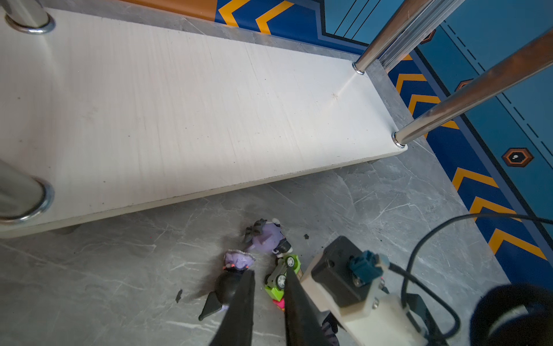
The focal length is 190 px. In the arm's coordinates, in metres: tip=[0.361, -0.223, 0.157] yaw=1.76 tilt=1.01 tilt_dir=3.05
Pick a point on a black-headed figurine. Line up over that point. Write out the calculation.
Black-headed figurine: pixel (230, 281)
Spot straight below the gripper: (219, 281)
Gap right in the image ≈ 0.010 m
Gap up in the image ≈ 0.000 m
Image right, in the arm's axes = (cos(yaw), sin(yaw)) = (cos(1.76), sin(1.76)) = (-0.188, 0.982)
Image up, in the arm's axes = (-sin(yaw), cos(yaw)) = (-0.982, -0.188)
Move = gap right * image right + gap up * image up = 0.010 * (-0.188, 0.982) + 0.000 * (-0.982, -0.188) = (-0.002, 0.010) m
Target = tip + move = (0.361, -0.223) + (-0.002, 0.010) = (0.359, -0.213) m
Distance to move = sqrt((-0.002)^2 + 0.010^2) = 0.010 m
Lined up before moving (within 0.02 m)? 0.010 < 0.02, so yes
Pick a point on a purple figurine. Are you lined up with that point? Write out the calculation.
Purple figurine: pixel (268, 237)
Spot straight below the gripper: (219, 281)
Gap right in the image ≈ 0.046 m
Gap up in the image ≈ 0.040 m
Image right, in the arm's axes = (cos(yaw), sin(yaw)) = (cos(1.76), sin(1.76)) = (-0.188, 0.982)
Image up, in the arm's axes = (-sin(yaw), cos(yaw)) = (-0.982, -0.188)
Move = gap right * image right + gap up * image up = 0.046 * (-0.188, 0.982) + 0.040 * (-0.982, -0.188) = (-0.048, 0.038) m
Target = tip + move = (0.361, -0.223) + (-0.048, 0.038) = (0.313, -0.185) m
Distance to move = sqrt((-0.048)^2 + 0.038^2) = 0.061 m
Lined up (within 0.02 m)? 0.061 >= 0.02, so no
